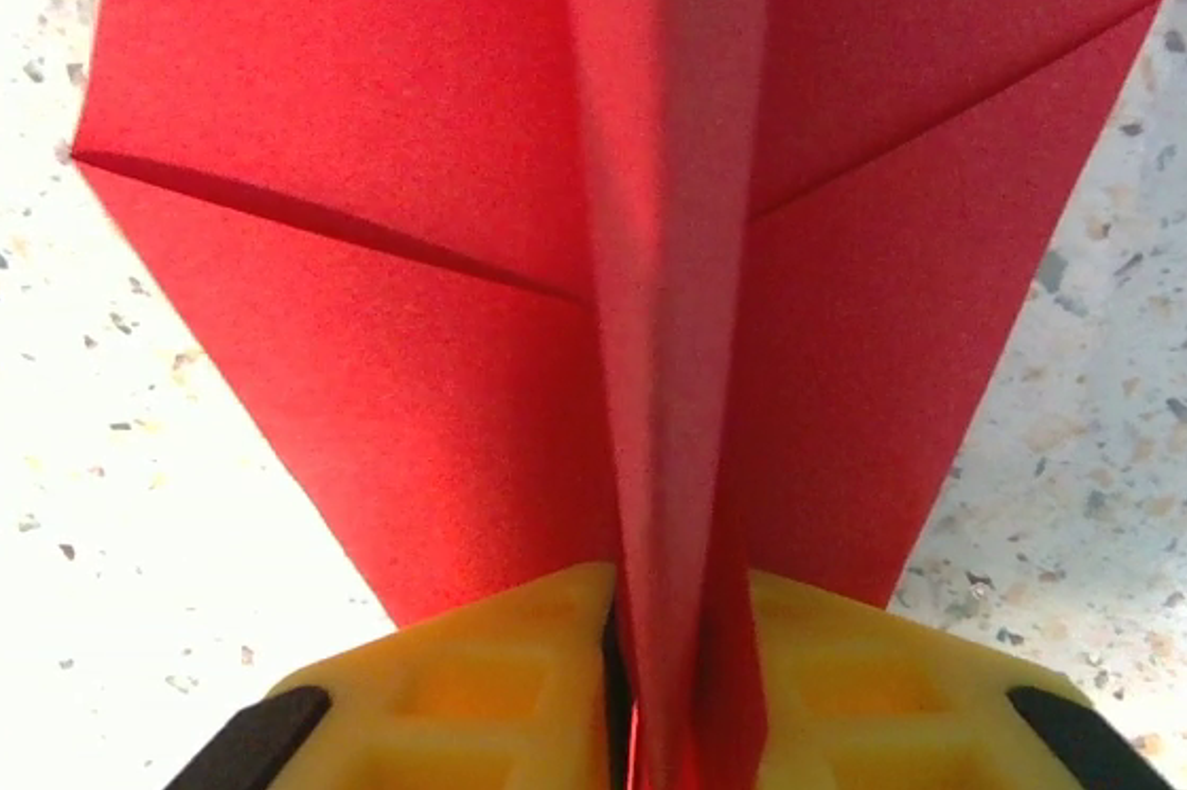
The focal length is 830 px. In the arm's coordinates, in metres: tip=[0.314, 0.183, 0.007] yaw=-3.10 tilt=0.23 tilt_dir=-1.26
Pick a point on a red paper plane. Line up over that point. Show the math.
Red paper plane: at (395, 96)
Spot straight below the gripper: (664, 602)
Error right in the image ≈ -0.025 m
Error up in the image ≈ 0.056 m
Image right, in the arm's axes = (cos(yaw), sin(yaw)) = (cos(-3.10), sin(-3.10)) = (-0.999, -0.042)
Image up, in the arm's axes = (-sin(yaw), cos(yaw)) = (0.042, -0.999)
Move = error right × image right + error up × image up = -0.025 × (-0.999, -0.042) + 0.056 × (0.042, -0.999) = (0.027, -0.055) m
Target = tip + move = (0.314, 0.183) + (0.027, -0.055) = (0.341, 0.128) m
Distance to move = √(0.027² + (-0.055)²) = 0.061 m
Lined up before moving (within 0.02 m)? 0.061 ≥ 0.02, so no
